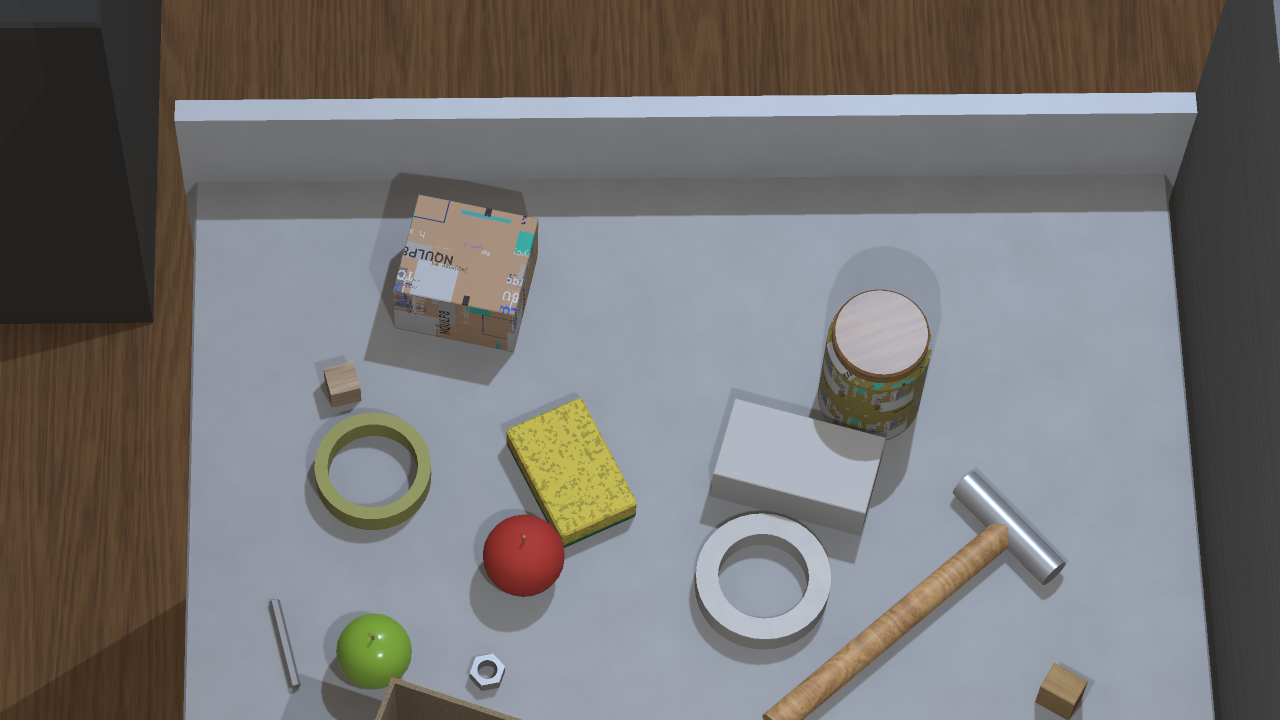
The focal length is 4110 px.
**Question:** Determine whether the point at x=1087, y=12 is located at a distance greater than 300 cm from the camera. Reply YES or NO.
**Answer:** YES

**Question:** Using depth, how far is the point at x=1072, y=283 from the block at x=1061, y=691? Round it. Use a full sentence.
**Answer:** A string stretched from the point at x=1072, y=283 to the block at x=1061, y=691 would measure 40 cm.

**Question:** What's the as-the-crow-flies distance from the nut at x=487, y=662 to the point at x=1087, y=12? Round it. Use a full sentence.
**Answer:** As the crow flies, the nut at x=487, y=662 to the point at x=1087, y=12 is 164 cm.

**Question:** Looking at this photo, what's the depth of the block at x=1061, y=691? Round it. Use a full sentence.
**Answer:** In this image, the depth of the block at x=1061, y=691 is roughly 338 cm.

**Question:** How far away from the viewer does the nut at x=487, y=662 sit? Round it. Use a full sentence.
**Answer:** The nut at x=487, y=662 has a depth from the camera of 340 cm.

